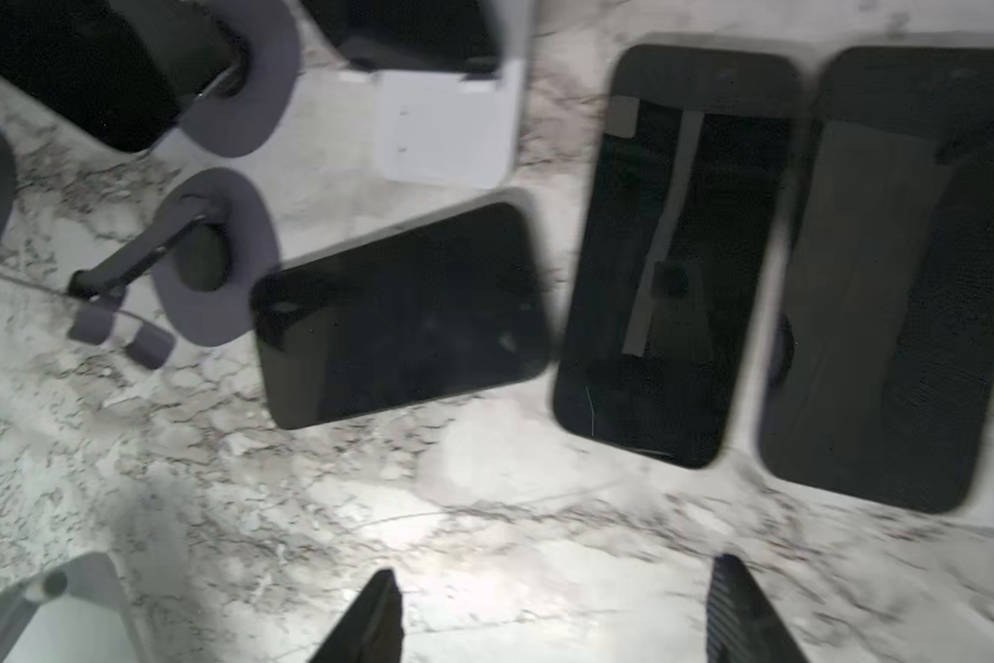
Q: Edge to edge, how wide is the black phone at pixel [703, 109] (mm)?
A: 67 mm
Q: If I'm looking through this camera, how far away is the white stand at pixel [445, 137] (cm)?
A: 22.1 cm
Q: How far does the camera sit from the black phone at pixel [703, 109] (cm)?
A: 19.2 cm
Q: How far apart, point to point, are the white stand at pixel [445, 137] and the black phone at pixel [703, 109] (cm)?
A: 10.6 cm
